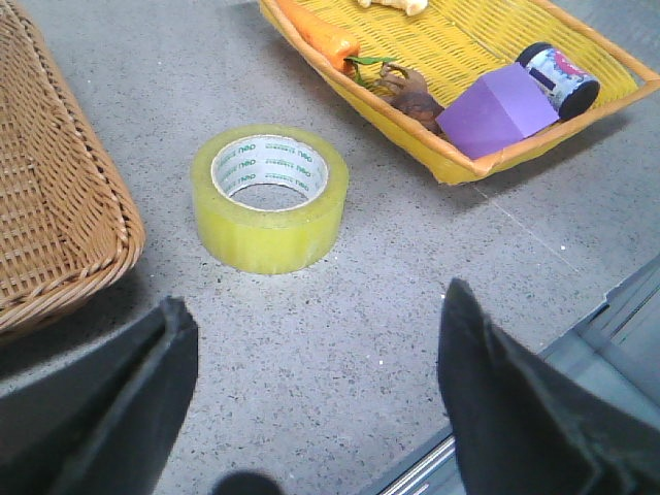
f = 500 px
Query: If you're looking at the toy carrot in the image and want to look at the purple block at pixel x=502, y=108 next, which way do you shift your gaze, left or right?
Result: right
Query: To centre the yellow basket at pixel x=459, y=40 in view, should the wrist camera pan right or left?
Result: right
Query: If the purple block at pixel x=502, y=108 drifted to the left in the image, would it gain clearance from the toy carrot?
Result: no
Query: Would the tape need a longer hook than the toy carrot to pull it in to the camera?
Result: no
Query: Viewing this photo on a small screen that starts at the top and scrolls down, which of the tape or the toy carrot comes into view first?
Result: the toy carrot
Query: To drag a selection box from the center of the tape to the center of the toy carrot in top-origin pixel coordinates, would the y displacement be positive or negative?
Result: negative
